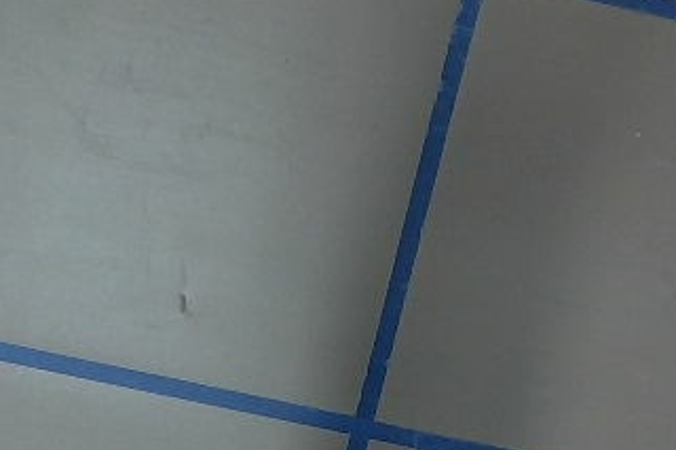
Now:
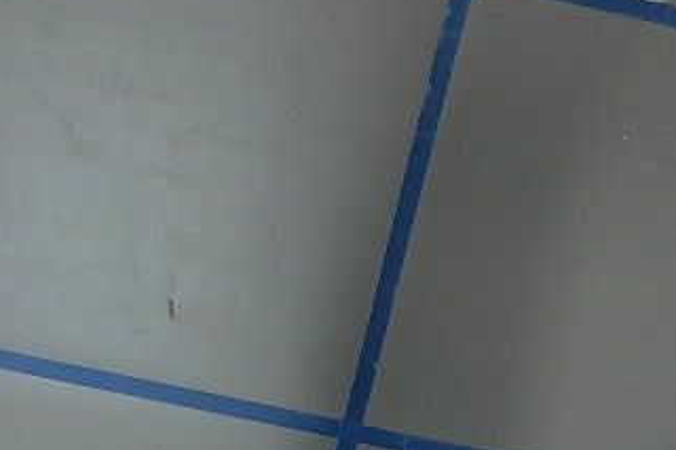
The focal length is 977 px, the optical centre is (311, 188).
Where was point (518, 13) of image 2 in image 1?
[531, 9]
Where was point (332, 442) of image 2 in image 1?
[344, 438]
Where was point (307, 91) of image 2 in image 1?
[319, 87]
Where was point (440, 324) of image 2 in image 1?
[452, 320]
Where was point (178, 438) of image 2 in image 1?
[190, 434]
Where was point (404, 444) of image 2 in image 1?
[416, 441]
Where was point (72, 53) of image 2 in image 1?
[85, 49]
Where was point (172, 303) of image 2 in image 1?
[184, 299]
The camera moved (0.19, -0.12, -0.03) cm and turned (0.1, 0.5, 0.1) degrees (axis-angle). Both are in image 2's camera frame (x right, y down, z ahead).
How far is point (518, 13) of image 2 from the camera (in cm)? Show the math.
In image 1: (531, 9)
Lens distortion: small
Corrected for the turn = (531, 9) rotated by (-0.1, -0.5, -0.1) degrees = (522, 11)
Parallax in x = 522 - 518 = 4 px, too small to triangulate
Estimated depth ≈ 46.5 cm
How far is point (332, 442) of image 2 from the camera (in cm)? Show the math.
In image 1: (344, 438)
Lens distortion: small
Corrected for the turn = (344, 438) rotated by (-0.1, -0.5, -0.1) degrees = (336, 440)
Parallax in x = 336 - 332 = 4 px, too small to triangulate
Estimated depth ≈ 50.1 cm
